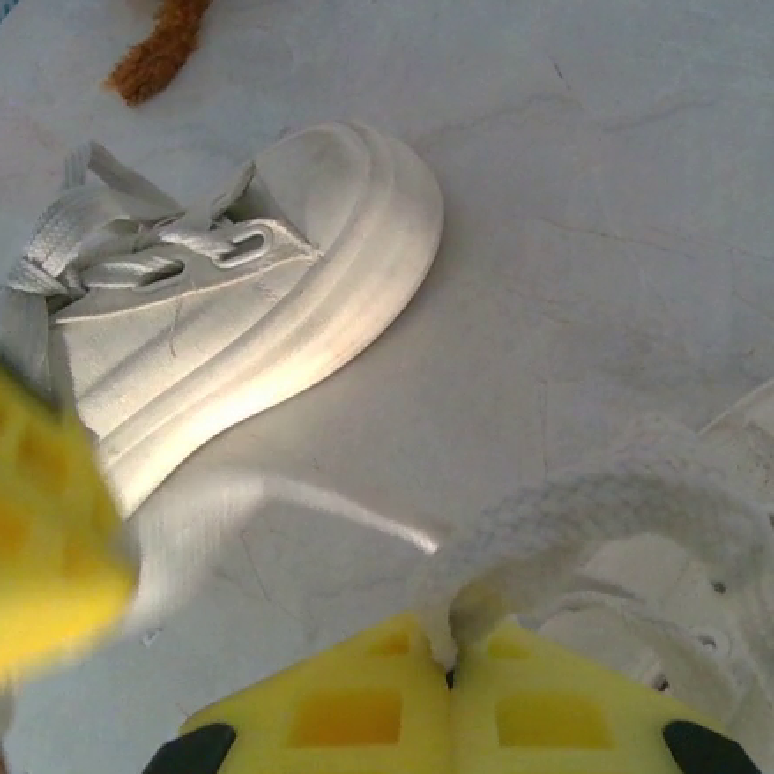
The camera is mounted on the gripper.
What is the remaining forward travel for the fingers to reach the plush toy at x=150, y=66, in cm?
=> It's 38.4cm.
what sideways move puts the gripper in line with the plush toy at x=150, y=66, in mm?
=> 174mm to the left, approximately.
